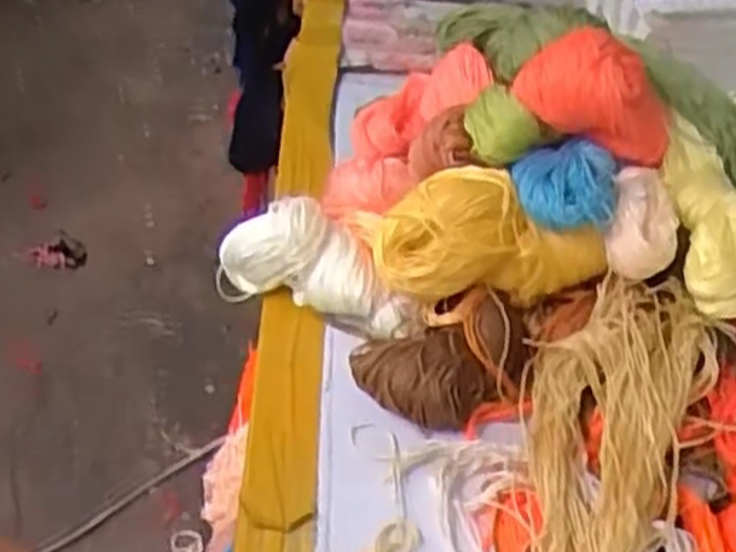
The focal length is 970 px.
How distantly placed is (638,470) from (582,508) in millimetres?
39

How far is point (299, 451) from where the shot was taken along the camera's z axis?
0.513 metres

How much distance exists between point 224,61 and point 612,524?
6.010ft

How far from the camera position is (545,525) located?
48.5 cm

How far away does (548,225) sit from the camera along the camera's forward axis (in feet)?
1.791

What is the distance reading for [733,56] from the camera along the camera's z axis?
2.883 feet

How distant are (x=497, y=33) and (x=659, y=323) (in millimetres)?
229

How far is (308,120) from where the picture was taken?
91.6cm

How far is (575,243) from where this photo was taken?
55.3cm

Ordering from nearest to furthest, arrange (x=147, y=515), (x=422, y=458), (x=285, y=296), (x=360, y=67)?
1. (x=422, y=458)
2. (x=285, y=296)
3. (x=360, y=67)
4. (x=147, y=515)

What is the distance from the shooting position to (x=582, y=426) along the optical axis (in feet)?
1.810

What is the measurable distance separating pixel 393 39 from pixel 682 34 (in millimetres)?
265

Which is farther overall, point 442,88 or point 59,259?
point 59,259

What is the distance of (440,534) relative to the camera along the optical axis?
49.6 cm

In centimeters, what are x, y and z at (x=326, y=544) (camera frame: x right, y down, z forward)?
(-2.1, 13.4, 48.5)

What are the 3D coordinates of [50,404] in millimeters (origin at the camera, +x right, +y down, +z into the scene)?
(-525, 213, 1587)

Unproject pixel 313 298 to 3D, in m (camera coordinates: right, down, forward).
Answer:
(-0.035, 0.014, 0.619)

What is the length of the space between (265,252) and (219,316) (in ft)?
2.730

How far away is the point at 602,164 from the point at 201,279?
1046mm

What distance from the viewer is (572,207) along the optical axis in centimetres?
54.3

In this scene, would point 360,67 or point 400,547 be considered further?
point 360,67

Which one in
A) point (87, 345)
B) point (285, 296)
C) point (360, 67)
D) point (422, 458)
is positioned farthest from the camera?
point (87, 345)

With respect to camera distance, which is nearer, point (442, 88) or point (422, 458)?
point (422, 458)
